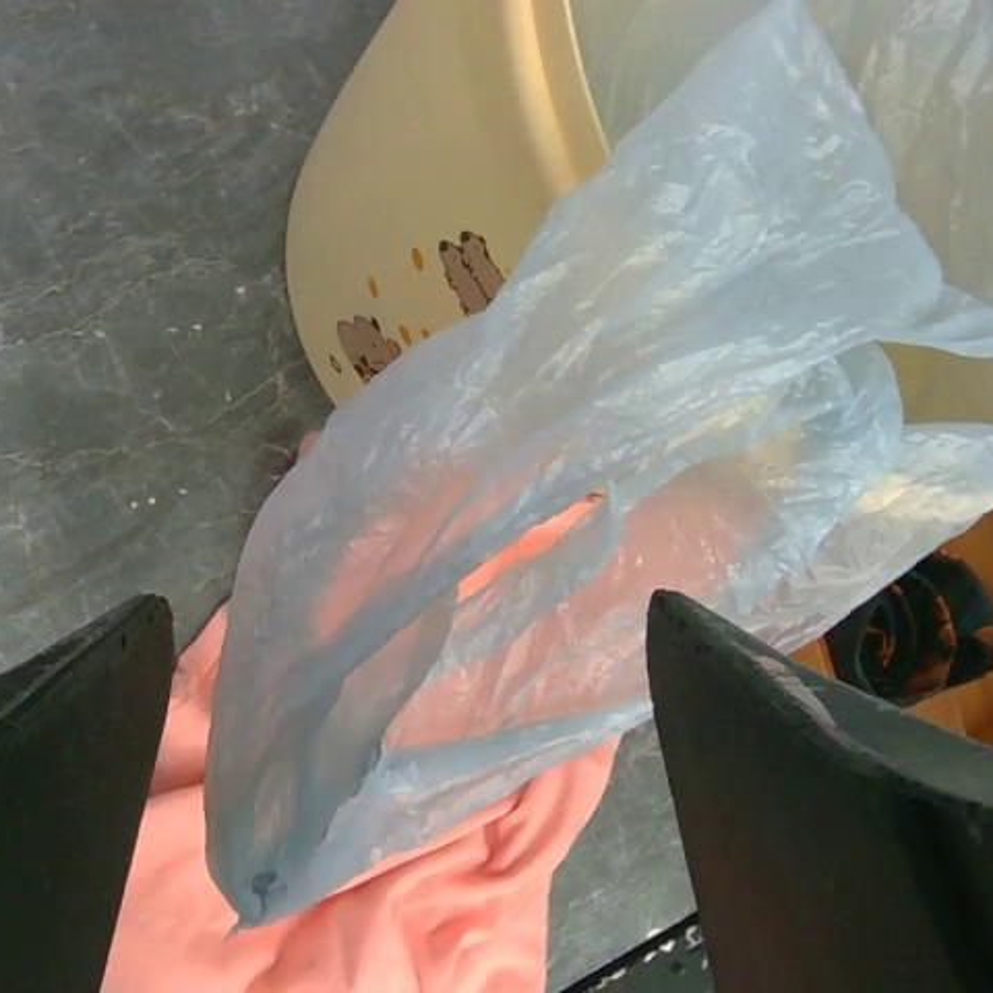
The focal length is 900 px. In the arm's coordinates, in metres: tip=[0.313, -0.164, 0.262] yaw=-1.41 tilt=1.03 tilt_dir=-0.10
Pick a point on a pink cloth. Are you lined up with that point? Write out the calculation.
Pink cloth: pixel (437, 925)
Where the gripper would land if it went straight down: (395, 610)
Gap right in the picture ≈ 0.111 m
Gap up in the picture ≈ -0.146 m
Picture right, in the arm's axes = (cos(yaw), sin(yaw)) = (cos(-1.41), sin(-1.41)) = (0.160, -0.987)
Picture up, in the arm's axes = (-sin(yaw), cos(yaw)) = (0.987, 0.160)
Move = gap right × picture right + gap up × picture up = 0.111 × (0.160, -0.987) + (-0.146) × (0.987, 0.160) = (-0.126, -0.133) m
New position = tip + move = (0.313, -0.164) + (-0.126, -0.133) = (0.187, -0.297) m
Length of the move = √((-0.126)² + (-0.133)²) = 0.183 m
Lined up (within 0.02 m)? 0.183 ≥ 0.02, so no
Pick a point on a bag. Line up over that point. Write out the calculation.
Bag: pixel (766, 377)
Where the gripper would land if it went straight down: (395, 610)
Gap right in the picture ≈ 0.060 m
Gap up in the picture ≈ 0.041 m
Picture right, in the arm's axes = (cos(yaw), sin(yaw)) = (cos(-1.41), sin(-1.41)) = (0.160, -0.987)
Picture up, in the arm's axes = (-sin(yaw), cos(yaw)) = (0.987, 0.160)
Move = gap right × picture right + gap up × picture up = 0.060 × (0.160, -0.987) + 0.041 × (0.987, 0.160) = (0.050, -0.053) m
New position = tip + move = (0.313, -0.164) + (0.050, -0.053) = (0.363, -0.217) m
Length of the move = √(0.050² + (-0.053)²) = 0.073 m
Lined up to begin with (within 0.02 m)? 0.073 ≥ 0.02, so no
